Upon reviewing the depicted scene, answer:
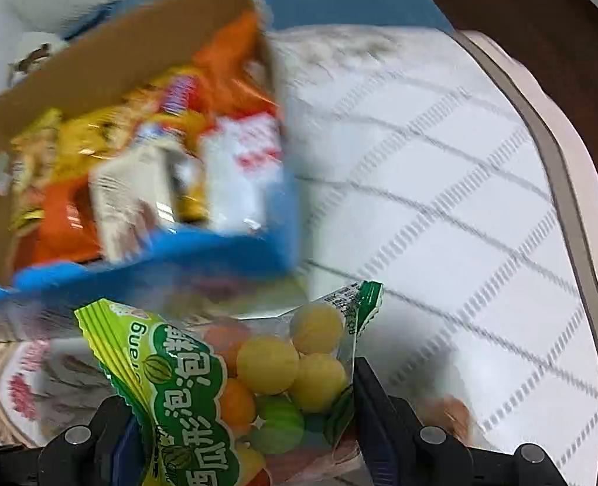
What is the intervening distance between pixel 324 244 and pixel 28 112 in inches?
13.69

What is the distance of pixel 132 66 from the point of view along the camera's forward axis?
0.959 ft

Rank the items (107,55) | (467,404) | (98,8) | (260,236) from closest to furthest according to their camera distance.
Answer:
(260,236) < (467,404) < (107,55) < (98,8)

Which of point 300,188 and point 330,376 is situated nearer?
point 330,376

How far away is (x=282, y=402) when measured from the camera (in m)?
0.094

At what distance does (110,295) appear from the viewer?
16.3cm

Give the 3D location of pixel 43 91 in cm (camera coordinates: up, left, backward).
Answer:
(16.6, 25.7, -28.4)

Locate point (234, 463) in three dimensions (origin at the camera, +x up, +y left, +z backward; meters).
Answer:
(-0.061, 0.016, -0.086)

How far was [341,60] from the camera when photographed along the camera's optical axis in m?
0.301

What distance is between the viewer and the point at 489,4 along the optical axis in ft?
3.861

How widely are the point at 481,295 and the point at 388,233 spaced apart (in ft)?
0.226

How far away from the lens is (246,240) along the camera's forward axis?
13.4 centimetres

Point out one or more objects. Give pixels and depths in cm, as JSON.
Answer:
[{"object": "box", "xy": [69, 72], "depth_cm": 27.8}]

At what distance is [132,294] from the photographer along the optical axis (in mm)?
164

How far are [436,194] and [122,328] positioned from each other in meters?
0.200

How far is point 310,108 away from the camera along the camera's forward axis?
277 millimetres

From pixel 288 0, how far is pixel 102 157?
2.731ft

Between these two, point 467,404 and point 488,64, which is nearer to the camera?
point 467,404
